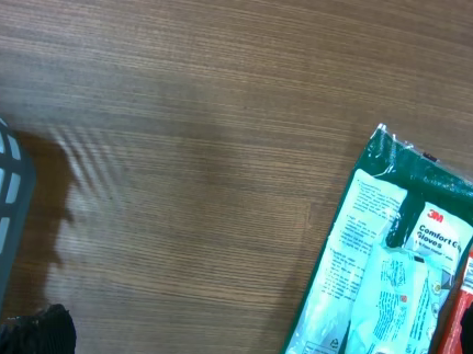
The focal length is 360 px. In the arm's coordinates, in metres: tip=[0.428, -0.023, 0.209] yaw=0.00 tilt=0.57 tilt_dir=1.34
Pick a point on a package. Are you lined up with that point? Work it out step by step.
Package: pixel (401, 181)
Going straight down, the gripper lands at: (238, 261)
Gap right in the image ≈ 0.147 m
Gap up in the image ≈ 0.073 m
Image right, in the arm's axes = (cos(yaw), sin(yaw)) = (cos(0.00), sin(0.00)) = (1.000, 0.000)
Image up, in the arm's axes = (-sin(yaw), cos(yaw)) = (0.000, 1.000)
Move = gap right × image right + gap up × image up = 0.147 × (1.000, 0.000) + 0.073 × (0.000, 1.000) = (0.147, 0.073) m
Goal = tip + move = (0.428, -0.023) + (0.147, 0.073) = (0.575, 0.050) m
Distance to move = √(0.147² + 0.073²) = 0.164 m
Lined up (within 0.02 m)? 0.164 ≥ 0.02, so no
